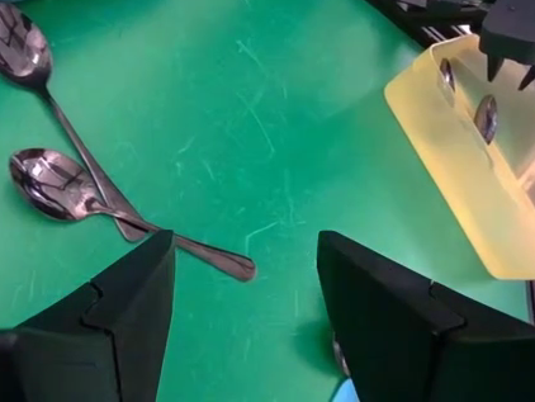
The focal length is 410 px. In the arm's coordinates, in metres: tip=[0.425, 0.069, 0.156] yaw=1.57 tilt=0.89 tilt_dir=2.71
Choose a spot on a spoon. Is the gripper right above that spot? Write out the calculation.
Spoon: pixel (51, 180)
Where the gripper would land: (104, 313)
Gap right in the image ≈ -0.042 m
Gap up in the image ≈ 0.067 m
Image right, in the arm's axes = (cos(yaw), sin(yaw)) = (cos(1.57), sin(1.57)) = (0.001, 1.000)
Image up, in the arm's axes = (-sin(yaw), cos(yaw)) = (-1.000, 0.001)
Move = gap right * image right + gap up * image up = -0.042 * (0.001, 1.000) + 0.067 * (-1.000, 0.001) = (-0.067, -0.042) m
New position = tip + move = (0.425, 0.069) + (-0.067, -0.042) = (0.358, 0.027) m
Distance to move = sqrt((-0.067)^2 + (-0.042)^2) = 0.079 m
Lined up (within 0.02 m)? 0.079 >= 0.02, so no
